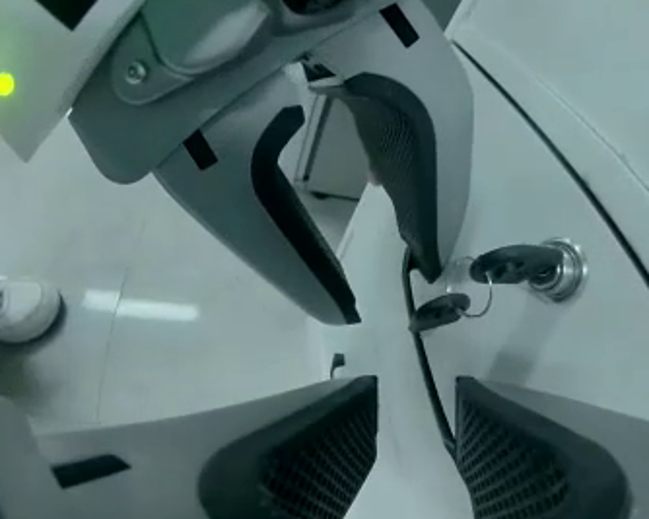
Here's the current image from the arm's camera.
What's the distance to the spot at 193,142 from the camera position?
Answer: The depth is 4 inches.
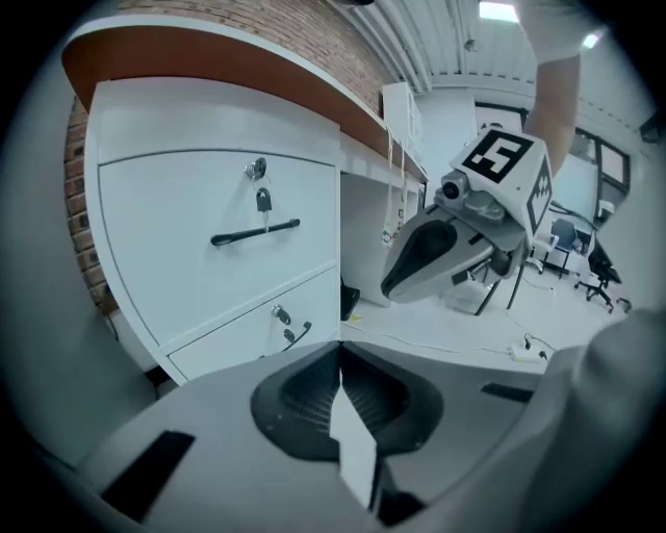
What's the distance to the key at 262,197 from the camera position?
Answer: The depth is 7 inches.
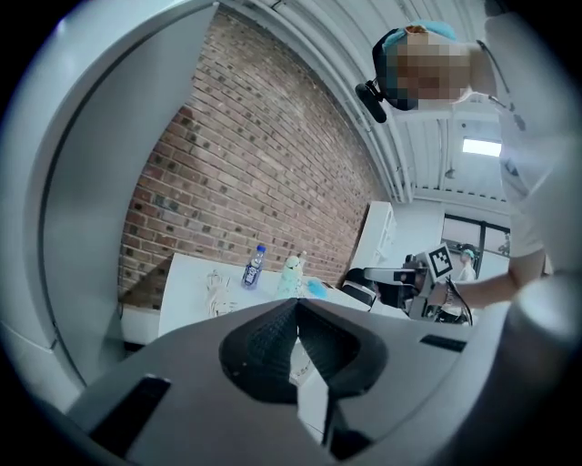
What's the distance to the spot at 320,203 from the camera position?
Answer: The depth is 47 inches.
